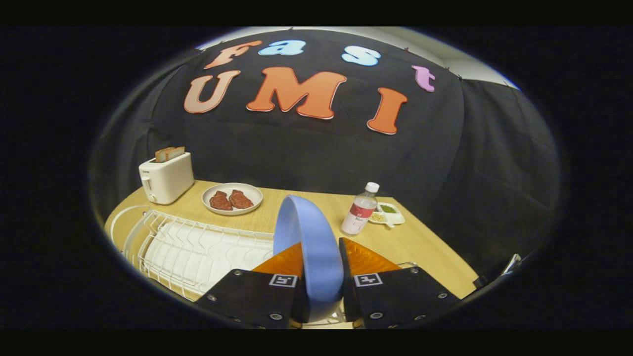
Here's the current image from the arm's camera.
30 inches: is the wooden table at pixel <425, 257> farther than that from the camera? no
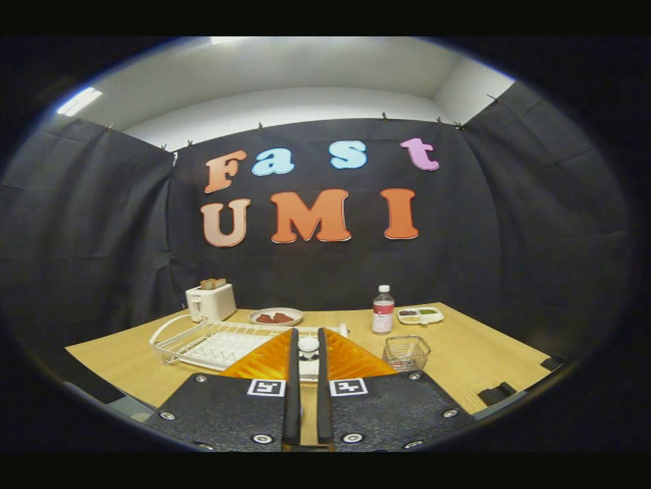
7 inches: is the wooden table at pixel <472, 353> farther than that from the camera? yes
